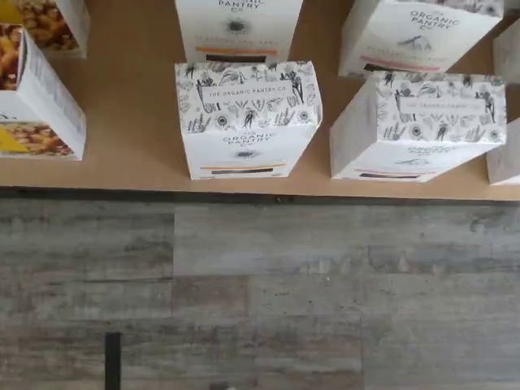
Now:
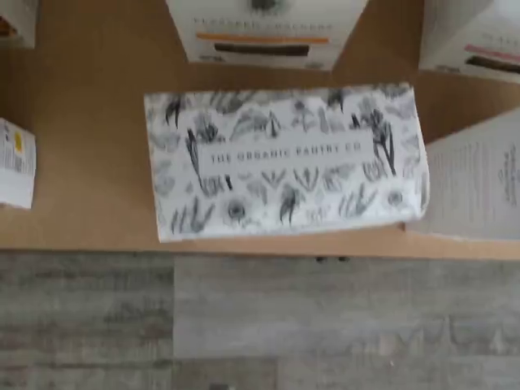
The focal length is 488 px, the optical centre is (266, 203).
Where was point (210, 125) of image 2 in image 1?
[208, 78]
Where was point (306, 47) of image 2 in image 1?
[264, 57]
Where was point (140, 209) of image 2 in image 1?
[155, 161]
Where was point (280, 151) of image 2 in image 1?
[245, 90]
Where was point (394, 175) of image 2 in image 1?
[303, 103]
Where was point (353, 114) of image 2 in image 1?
[281, 73]
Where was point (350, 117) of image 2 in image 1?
[280, 74]
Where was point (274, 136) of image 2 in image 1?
[241, 83]
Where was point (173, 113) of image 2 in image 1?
[190, 72]
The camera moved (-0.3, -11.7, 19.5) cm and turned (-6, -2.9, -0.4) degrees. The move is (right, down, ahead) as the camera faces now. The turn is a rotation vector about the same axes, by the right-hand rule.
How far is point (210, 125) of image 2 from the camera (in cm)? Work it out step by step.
Same point in image 1: (208, 78)
Lens distortion: small
Corrected for the turn = (208, 78) rotated by (6, 2.9, 0.4) degrees = (233, 22)
Parallax in y = 22 - 125 = -103 px
Pixels from centre = 22 - 203 = -181 px
Depth = (focal length × move down - pixels from centre × move ahead) / parallax = (488 × (-11.7) - (-181) × 19.5) / (-103) = (-5709.6 - (-3529.5)) / (-103) = -2180.1 / (-103) = 21.2 cm
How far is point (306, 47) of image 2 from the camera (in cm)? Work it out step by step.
Same point in image 1: (264, 57)
Lens distortion: small
Corrected for the turn = (264, 57) rotated by (6, 2.9, 0.4) degrees = (290, -1)
Parallax in y = -1 - 47 = -48 px
Pixels from centre = -1 - 203 = -204 px
Depth = (focal length × move down - pixels from centre × move ahead) / parallax = (488 × (-11.7) - (-204) × 19.5) / (-48) = (-5709.6 - (-3978)) / (-48) = -1731.6 / (-48) = 36.1 cm
